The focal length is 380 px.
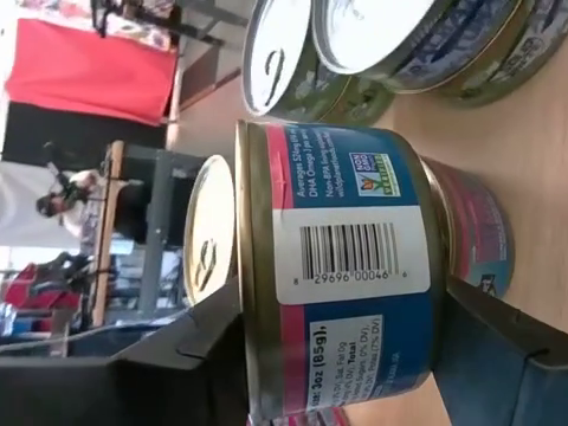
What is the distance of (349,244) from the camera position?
3.08 inches

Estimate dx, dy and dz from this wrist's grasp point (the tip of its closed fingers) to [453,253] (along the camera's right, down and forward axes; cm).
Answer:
(3.9, -0.6, 1.6)

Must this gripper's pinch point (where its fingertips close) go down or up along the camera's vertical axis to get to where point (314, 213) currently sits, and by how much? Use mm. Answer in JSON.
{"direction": "up", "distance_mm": 20}

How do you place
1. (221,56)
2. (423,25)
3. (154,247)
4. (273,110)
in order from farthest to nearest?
(221,56), (154,247), (273,110), (423,25)

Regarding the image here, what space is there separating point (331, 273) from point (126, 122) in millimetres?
4824

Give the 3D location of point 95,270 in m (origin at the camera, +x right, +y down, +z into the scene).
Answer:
(-1.338, 0.410, 2.813)

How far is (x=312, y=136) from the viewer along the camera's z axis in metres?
0.092

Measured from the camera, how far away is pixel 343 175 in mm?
84

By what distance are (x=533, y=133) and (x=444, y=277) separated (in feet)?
0.315

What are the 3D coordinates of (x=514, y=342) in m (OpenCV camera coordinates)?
(0.038, 0.021, 0.060)

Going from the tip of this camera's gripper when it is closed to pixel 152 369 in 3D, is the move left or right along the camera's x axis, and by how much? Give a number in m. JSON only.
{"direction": "left", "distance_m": 0.032}

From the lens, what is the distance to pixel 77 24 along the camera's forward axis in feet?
12.885

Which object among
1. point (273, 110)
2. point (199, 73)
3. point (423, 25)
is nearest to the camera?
point (423, 25)

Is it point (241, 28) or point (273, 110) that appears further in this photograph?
point (241, 28)

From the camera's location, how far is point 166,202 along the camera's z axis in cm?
272.8

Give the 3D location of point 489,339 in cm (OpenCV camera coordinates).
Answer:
(3.7, 2.2, 6.5)

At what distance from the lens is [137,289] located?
3.099 m

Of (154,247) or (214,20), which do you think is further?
(214,20)

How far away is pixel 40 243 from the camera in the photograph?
355.9 centimetres

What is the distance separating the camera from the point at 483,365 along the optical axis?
0.067 metres

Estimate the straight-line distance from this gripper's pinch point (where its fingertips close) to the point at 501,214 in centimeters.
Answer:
8.1

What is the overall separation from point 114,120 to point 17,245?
162.2 cm

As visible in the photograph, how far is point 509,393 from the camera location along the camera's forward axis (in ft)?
0.196

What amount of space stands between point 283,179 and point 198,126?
4090mm

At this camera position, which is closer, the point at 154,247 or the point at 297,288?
the point at 297,288

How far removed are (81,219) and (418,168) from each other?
135.34 inches
